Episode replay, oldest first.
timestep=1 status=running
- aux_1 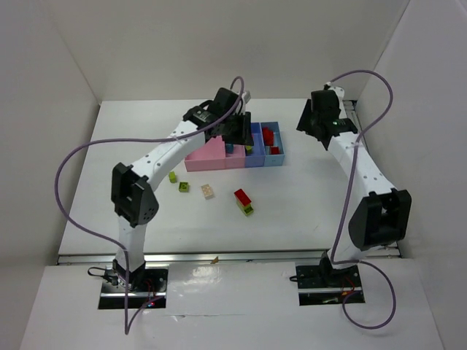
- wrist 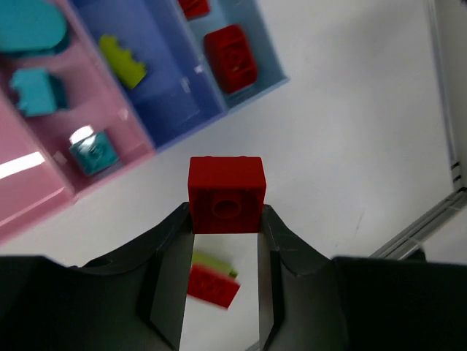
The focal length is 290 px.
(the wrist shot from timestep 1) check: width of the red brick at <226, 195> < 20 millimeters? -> No
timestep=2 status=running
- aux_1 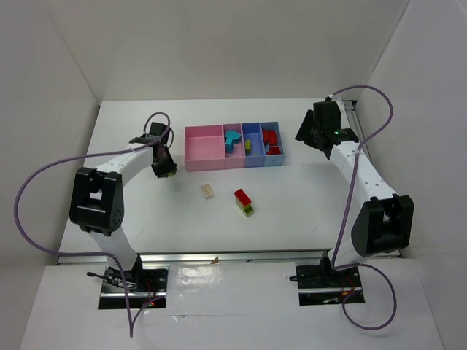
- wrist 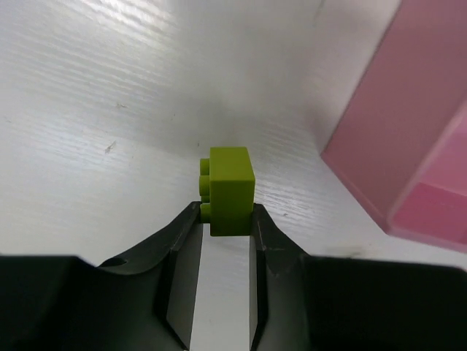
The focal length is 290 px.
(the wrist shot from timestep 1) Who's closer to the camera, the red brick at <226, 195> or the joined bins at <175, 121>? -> The red brick
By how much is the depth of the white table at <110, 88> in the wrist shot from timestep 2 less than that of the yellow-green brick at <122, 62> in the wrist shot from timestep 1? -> 109 millimeters
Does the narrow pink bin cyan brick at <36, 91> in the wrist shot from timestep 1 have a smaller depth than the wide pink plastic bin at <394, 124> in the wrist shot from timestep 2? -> No
